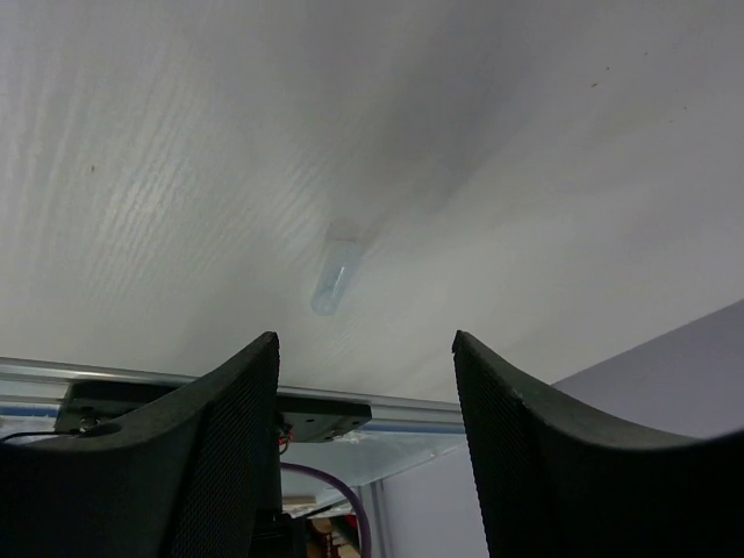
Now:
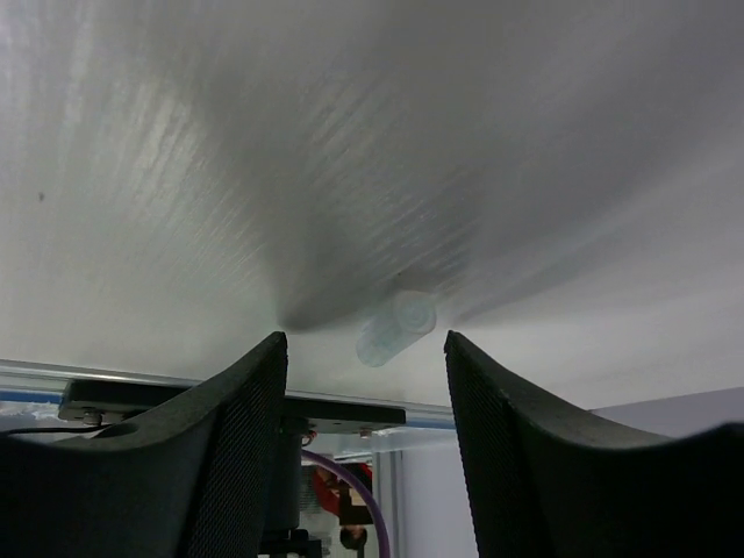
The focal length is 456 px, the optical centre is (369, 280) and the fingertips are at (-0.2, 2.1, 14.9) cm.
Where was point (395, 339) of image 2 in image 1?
[336, 280]
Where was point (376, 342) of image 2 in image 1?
[323, 289]
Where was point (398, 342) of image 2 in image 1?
[337, 285]
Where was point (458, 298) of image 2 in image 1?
[382, 244]
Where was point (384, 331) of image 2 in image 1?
[327, 278]
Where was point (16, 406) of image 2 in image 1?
[16, 421]
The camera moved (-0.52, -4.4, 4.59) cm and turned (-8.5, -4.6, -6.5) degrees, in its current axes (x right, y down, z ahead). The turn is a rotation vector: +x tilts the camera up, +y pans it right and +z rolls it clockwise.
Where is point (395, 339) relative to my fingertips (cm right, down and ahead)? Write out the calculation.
Match in image 1: (336, 280)
Lens distortion: small
With the camera's turn undone = (336, 280) rotated by (8.5, 4.6, 6.5) degrees = (377, 210)
Parallax in y = 210 - 339 = -129 px
Pixels from centre = 210 - 280 = -70 px
Depth = (focal length * move down - pixels from centre * move ahead) / parallax = (456 * (-4.4) - (-70) * 4.59) / (-129) = (-2006.4 - (-321.3)) / (-129) = -1685.1 / (-129) = 13.1 cm
Right of the camera = (x - centre x) * depth / focal length = (395 - 369) * 13.1 / 456 = 0.7 cm
Down from the camera = (y - centre y) * depth / focal length = (339 - 280) * 13.1 / 456 = 1.7 cm
Offset = (right, down, depth) - fingertips = (0.7, 1.7, 13.1) - (-0.2, 2.1, 14.9) = (0.9, -0.4, -1.8) cm
If I closed now, would that point be between the fingertips? maybe
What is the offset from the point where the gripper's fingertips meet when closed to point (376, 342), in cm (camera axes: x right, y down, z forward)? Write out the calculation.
Match in image 1: (323, 289)
Lens distortion: small
With the camera's turn undone = (323, 289) rotated by (8.5, 4.6, 6.5) degrees = (363, 218)
Parallax in y = 218 - 342 = -124 px
Pixels from centre = 218 - 280 = -62 px
Depth = (focal length * move down - pixels from centre * move ahead) / parallax = (456 * (-4.4) - (-62) * 4.59) / (-124) = (-2006.4 - (-284.58)) / (-124) = -1721.82 / (-124) = 13.9 cm
Right of the camera = (x - centre x) * depth / focal length = (376 - 369) * 13.9 / 456 = 0.2 cm
Down from the camera = (y - centre y) * depth / focal length = (342 - 280) * 13.9 / 456 = 1.9 cm
Offset = (right, down, depth) - fingertips = (0.2, 1.9, 13.9) - (-0.2, 2.1, 14.9) = (0.4, -0.2, -1.0) cm
If I closed now, would that point be between the fingertips? yes
